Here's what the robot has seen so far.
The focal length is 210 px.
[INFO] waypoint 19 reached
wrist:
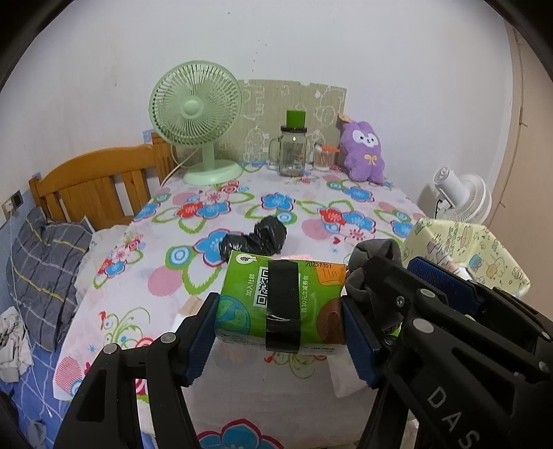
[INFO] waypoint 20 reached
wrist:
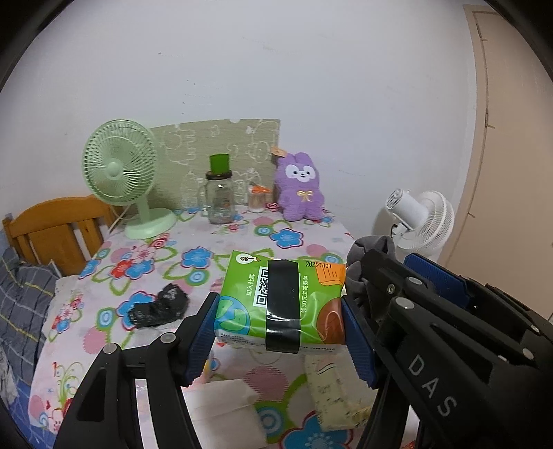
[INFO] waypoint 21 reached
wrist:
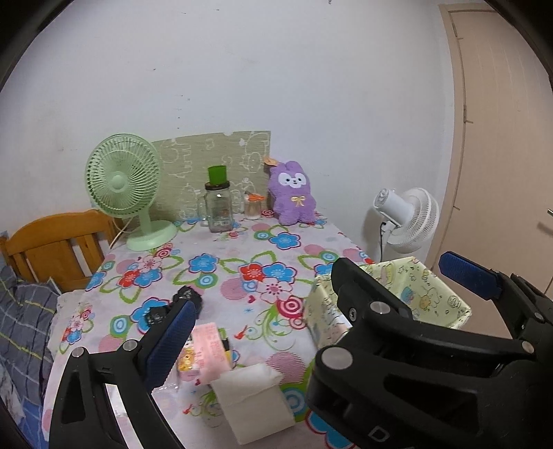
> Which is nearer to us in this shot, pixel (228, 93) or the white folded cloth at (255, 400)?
The white folded cloth at (255, 400) is closer to the camera.
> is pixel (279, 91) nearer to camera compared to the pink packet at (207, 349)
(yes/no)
no
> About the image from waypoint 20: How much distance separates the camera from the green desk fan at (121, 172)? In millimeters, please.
That's 354 millimeters.
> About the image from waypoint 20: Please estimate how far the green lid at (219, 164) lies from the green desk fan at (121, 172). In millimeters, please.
Straight line: 247 millimeters.
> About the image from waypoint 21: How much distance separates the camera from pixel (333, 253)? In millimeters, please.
Roughly 505 millimeters.
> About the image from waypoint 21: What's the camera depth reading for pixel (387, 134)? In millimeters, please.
Approximately 743 millimeters.
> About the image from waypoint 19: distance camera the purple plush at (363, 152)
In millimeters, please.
It's roughly 554 millimeters from the lens.
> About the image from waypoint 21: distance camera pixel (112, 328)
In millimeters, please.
Depth: 272 millimeters.
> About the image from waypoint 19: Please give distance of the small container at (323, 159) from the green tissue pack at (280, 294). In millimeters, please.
About 586 millimeters, straight-line.
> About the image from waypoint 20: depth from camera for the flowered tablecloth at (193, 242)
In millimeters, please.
Somewhere near 489 millimeters.
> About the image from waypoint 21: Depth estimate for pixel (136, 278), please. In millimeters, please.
It's about 402 millimeters away.
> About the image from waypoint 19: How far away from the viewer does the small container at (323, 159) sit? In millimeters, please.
Close to 608 millimeters.
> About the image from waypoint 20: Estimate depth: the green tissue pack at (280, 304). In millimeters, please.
The depth is 105 millimeters.
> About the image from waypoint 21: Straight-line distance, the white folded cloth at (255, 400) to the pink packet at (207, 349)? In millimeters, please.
approx 92 millimeters
